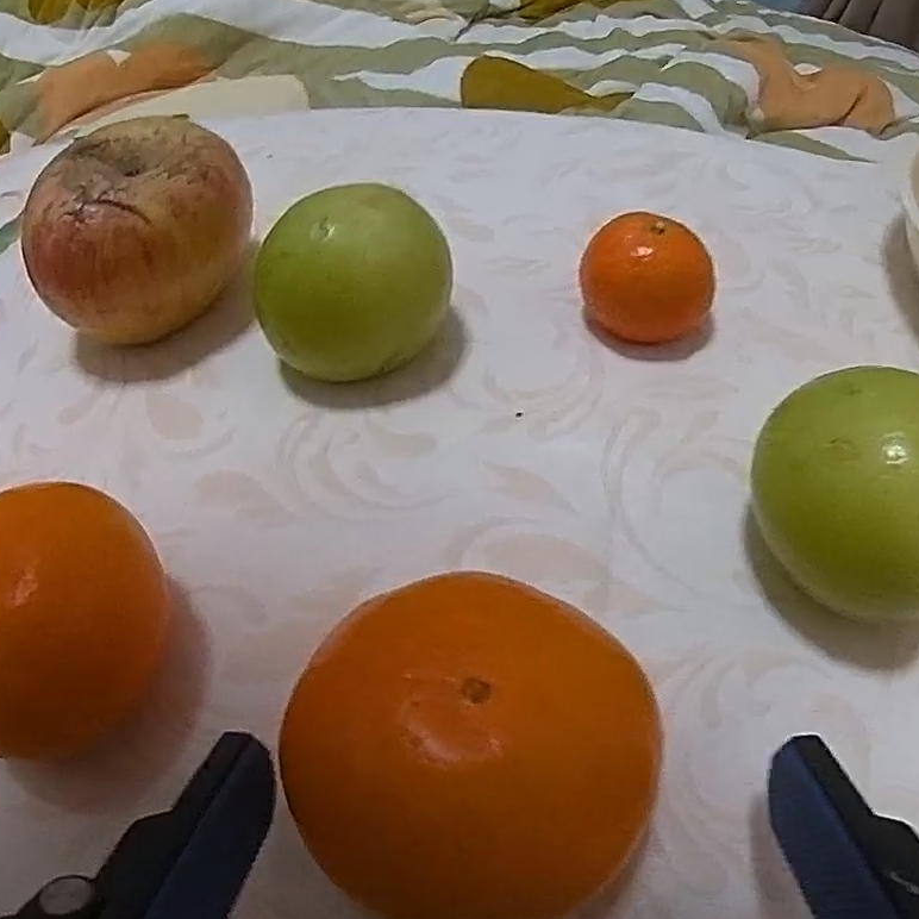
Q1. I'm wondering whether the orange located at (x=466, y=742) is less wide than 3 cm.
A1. No.

